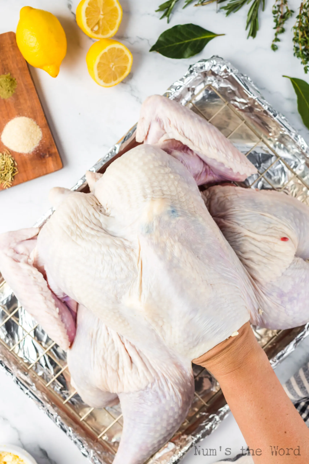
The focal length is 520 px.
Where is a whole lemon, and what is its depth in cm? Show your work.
Location: (41, 40)
Endpoints: (27, 6), (56, 76)
Apparent size = √((56 - 27)² + (76 - 6)²) = 76 px
Real size ≈ 8.7 cm
Distance from the camera = focal length · real size / apparent size = 520 · 8.7 / 76 = 59.5 cm
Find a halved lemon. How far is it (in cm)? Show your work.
Location: (109, 62)
Endpoints: (106, 38), (110, 86)
Apparent size = √((110 - 106)² + (86 - 38)²) = 48 px
Real size ≈ 5.7 cm
Distance from the camera = focal length · real size / apparent size = 520 · 5.7 / 48 = 61.8 cm
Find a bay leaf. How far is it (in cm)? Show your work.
Location: (182, 41)
Endpoints: (150, 49), (223, 34)
Apparent size = √((223 - 150)² + (49 - 34)²) = 75 px
Real size ≈ 9.1 cm
Distance from the camera = focal length · real size / apparent size = 520 · 9.1 / 75 = 63.1 cm
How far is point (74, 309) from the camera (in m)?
0.572
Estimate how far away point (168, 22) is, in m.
0.646
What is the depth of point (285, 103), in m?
0.654
